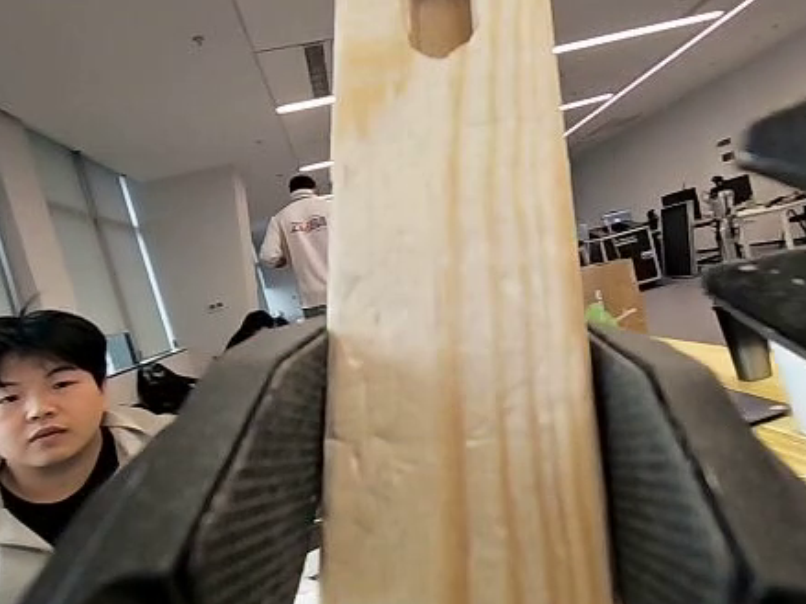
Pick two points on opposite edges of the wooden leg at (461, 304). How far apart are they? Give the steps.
Physical size ≈ 3.7 cm
Edges: (329, 304), (582, 304)
Apparent size = 582 − 329 = 253 px
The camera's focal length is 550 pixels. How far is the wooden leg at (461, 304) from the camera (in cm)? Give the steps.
Depth = focal length × physical size ÷ apparent size = 550 × 3.7 ÷ 253 = 8.0 cm
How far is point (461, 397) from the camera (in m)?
0.078
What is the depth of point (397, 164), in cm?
8.5
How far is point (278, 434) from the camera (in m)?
0.070
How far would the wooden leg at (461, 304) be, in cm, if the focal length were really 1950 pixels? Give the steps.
Depth = focal length × physical size ÷ apparent size = 1950 × 3.7 ÷ 253 = 28.5 cm
